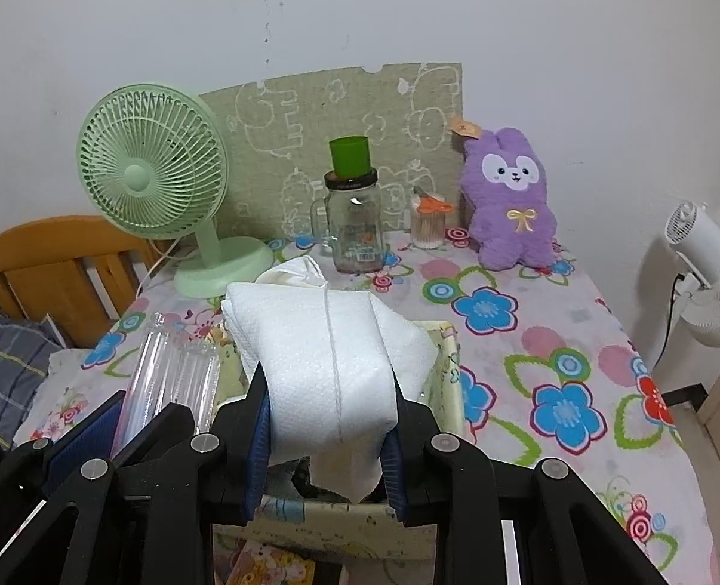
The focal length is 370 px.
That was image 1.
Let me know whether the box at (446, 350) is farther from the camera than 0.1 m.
yes
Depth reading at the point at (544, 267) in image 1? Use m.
0.484
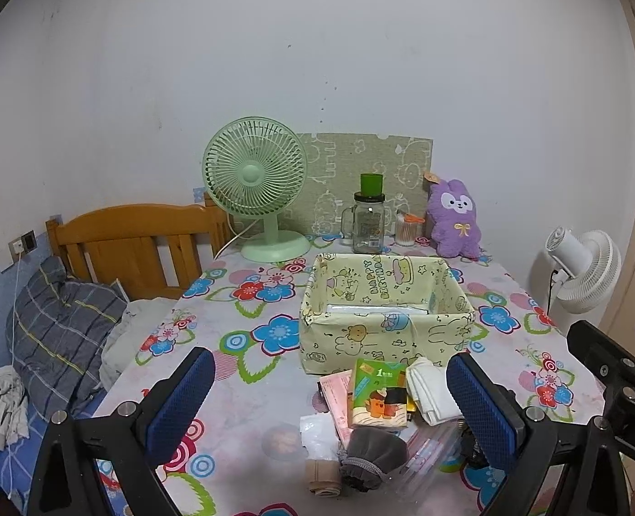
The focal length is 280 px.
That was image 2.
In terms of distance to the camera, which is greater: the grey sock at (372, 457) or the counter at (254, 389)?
counter
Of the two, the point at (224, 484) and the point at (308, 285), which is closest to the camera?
point at (224, 484)
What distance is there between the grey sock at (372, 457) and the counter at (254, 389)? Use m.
0.171
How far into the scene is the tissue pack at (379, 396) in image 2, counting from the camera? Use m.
0.234
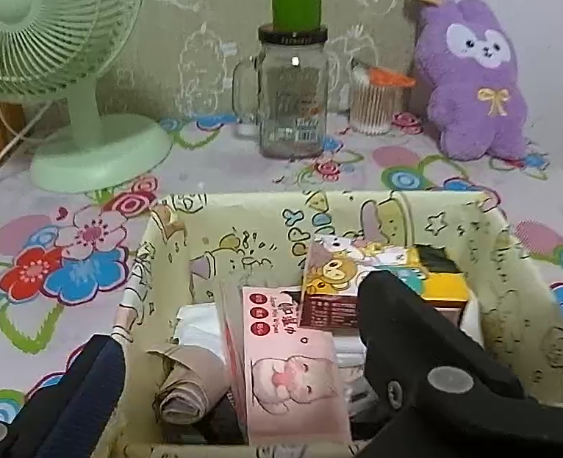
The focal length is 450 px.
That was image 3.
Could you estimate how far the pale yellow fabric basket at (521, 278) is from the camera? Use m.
0.200
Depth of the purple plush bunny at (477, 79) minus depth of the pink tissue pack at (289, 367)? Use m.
0.284
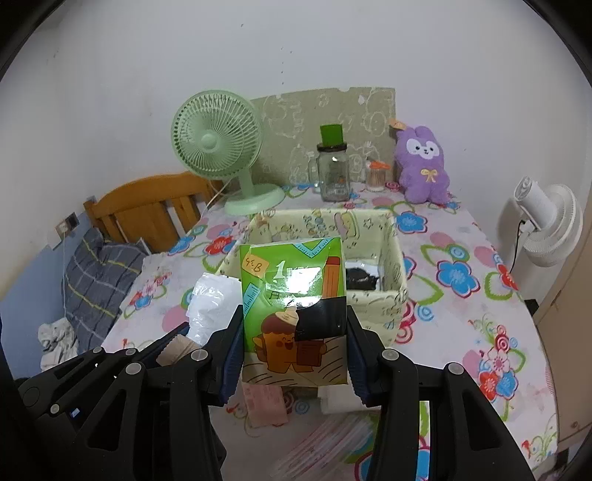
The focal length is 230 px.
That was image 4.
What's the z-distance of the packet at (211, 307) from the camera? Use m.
0.130
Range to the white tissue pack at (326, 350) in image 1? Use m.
0.099
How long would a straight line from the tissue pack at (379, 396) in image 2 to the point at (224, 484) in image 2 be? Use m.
0.174
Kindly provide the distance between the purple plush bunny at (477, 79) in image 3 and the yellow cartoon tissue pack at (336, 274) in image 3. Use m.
0.385
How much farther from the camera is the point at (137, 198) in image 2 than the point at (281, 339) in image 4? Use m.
0.672
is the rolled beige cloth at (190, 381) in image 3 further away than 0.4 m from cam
no
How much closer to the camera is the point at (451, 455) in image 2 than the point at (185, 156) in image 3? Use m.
0.291
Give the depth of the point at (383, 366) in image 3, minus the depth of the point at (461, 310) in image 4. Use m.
-0.164
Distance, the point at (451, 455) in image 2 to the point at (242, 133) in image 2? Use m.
0.582
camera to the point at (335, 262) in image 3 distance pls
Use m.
0.204
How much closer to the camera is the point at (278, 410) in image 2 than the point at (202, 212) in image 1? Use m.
0.147
